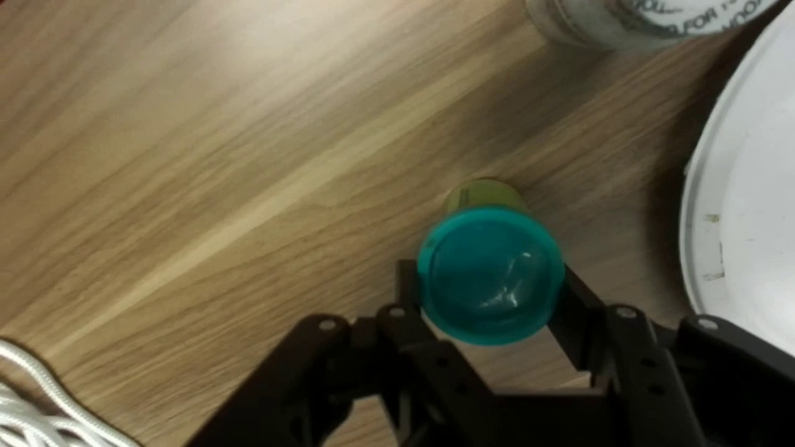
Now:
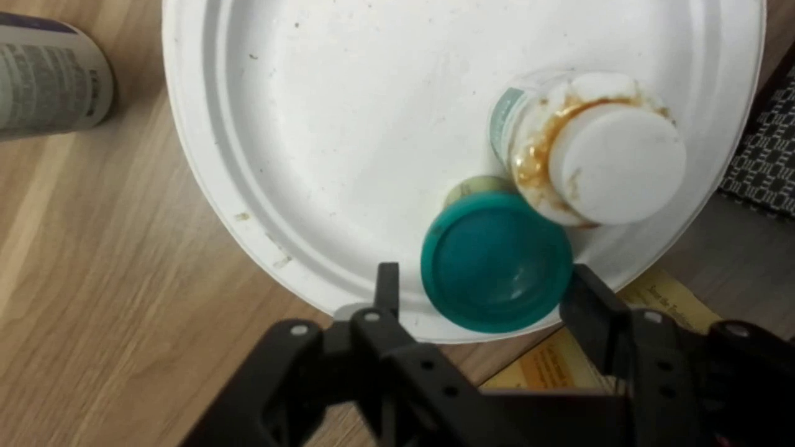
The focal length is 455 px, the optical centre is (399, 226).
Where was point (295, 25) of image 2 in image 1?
out of view
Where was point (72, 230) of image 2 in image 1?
[462, 142]
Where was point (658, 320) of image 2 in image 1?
on the gripper
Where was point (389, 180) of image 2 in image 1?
out of view
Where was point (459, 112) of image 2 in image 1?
out of view
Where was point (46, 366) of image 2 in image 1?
[321, 266]
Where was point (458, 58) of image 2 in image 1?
out of view
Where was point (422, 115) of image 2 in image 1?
out of view
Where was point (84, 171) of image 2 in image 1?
[524, 86]
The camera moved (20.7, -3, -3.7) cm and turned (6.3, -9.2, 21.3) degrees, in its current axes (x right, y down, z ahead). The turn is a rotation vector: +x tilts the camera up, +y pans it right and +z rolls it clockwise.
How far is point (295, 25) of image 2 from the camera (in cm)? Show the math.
In image 1: out of view, so can't triangulate
Depth by eye ≈ 18.4 cm
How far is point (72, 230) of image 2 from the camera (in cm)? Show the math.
In image 1: (462, 142)
Lens distortion: small
With the camera's turn undone = (462, 142) rotated by (-6.3, 9.2, -21.3) degrees = (509, 159)
Shift in x = 509 − 72 = 437 px
Pixels from centre = 509 − 399 = 110 px
Depth = (focal length × move right − pixels from centre × move ahead) / shift = (455 × 20.7 − 110 × (-3.7)) / 437 = (9418.5 − (-407)) / 437 = 9825.5 / 437 = 22.5 cm
